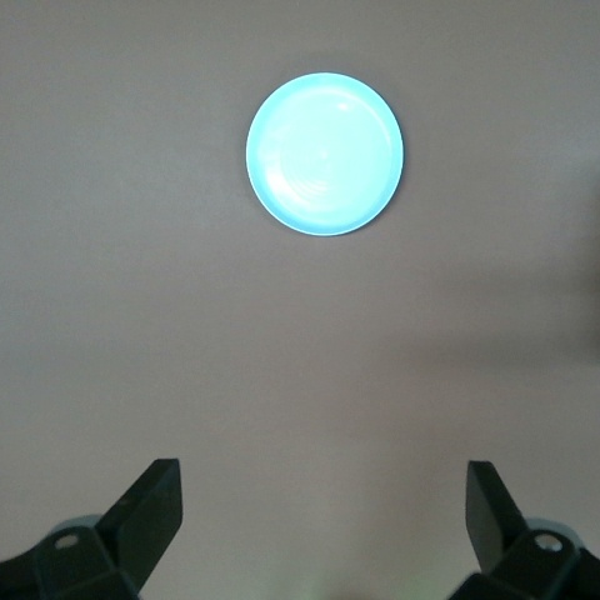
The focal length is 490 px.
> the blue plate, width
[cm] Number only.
18.4
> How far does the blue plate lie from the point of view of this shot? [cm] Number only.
57.5
